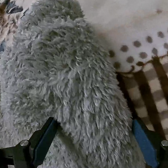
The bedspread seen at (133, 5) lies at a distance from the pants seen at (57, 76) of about 0.139 m.
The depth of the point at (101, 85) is 0.104 m.
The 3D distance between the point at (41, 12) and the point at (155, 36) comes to 0.141 m.
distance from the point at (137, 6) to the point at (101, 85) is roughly 0.126 m
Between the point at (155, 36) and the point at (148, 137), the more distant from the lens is the point at (155, 36).
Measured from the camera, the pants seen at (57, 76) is 0.112 m away.
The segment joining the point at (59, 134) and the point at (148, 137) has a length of 0.086 m.
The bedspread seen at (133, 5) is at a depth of 0.128 m.
